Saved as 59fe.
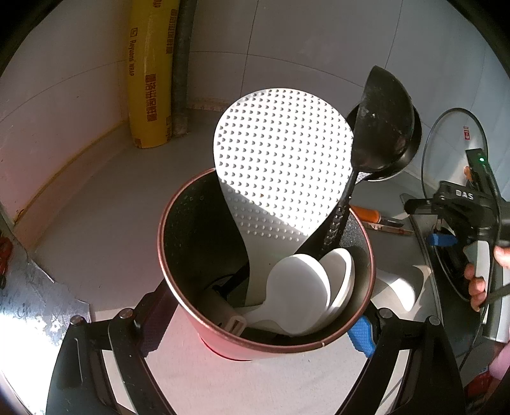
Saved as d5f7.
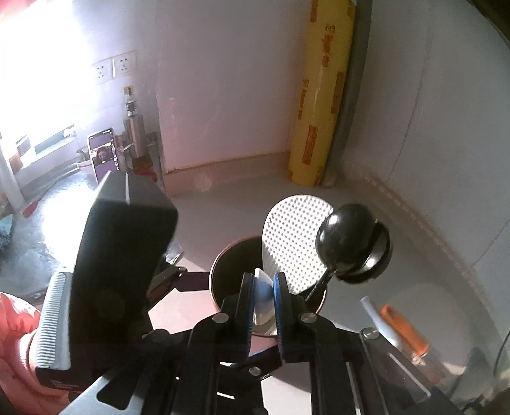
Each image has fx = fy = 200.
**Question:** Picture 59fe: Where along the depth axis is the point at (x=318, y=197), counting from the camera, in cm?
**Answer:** By my estimate, the point at (x=318, y=197) is 10.6 centimeters from the camera.

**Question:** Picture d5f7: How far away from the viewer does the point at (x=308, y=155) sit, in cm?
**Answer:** The depth of the point at (x=308, y=155) is 44.5 centimeters.

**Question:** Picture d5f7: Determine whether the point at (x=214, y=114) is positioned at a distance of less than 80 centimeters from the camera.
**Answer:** yep

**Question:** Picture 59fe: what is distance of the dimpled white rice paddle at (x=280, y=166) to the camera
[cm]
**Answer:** The camera depth at the dimpled white rice paddle at (x=280, y=166) is 10.5 centimeters.

